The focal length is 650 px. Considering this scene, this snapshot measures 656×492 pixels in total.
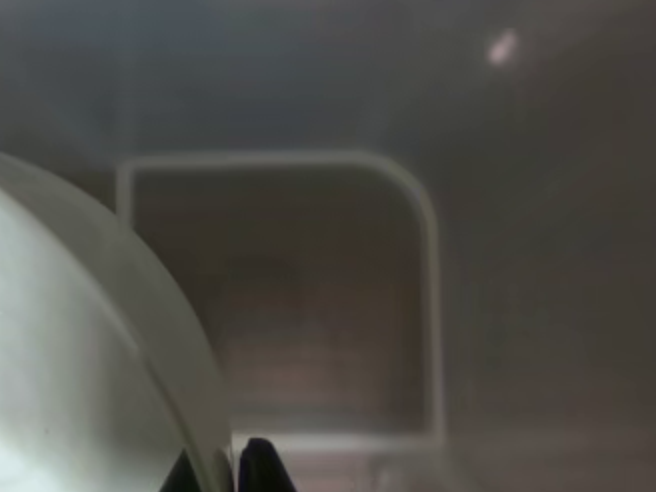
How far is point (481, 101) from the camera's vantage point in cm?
17.3

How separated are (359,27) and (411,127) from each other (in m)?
0.029

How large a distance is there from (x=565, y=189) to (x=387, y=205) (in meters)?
0.045

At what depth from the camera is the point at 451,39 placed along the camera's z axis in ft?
0.568

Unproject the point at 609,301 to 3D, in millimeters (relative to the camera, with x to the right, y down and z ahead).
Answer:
(68, 14, 172)

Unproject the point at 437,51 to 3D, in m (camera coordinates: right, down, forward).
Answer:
(0.027, -0.050, 0.172)

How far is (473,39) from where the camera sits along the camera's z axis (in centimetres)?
17.4

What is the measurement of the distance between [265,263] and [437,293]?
43mm

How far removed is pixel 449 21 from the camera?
0.173 metres

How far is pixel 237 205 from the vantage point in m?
0.161

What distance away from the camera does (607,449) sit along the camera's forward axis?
0.169 metres

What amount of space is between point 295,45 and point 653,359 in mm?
118

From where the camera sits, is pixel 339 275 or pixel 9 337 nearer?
pixel 9 337

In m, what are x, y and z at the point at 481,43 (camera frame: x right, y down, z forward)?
(0.038, -0.052, 0.174)

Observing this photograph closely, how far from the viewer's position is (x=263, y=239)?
16.1 centimetres

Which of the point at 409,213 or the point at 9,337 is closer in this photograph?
the point at 9,337

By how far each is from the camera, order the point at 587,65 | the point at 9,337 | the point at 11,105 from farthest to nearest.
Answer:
the point at 587,65 → the point at 11,105 → the point at 9,337

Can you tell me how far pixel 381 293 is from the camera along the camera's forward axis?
16.4 centimetres

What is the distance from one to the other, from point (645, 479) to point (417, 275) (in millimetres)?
73

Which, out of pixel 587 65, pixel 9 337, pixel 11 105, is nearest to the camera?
pixel 9 337

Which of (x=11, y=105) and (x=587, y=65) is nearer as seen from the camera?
(x=11, y=105)

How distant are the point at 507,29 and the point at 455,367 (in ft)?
0.285

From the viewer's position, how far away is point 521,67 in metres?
0.175
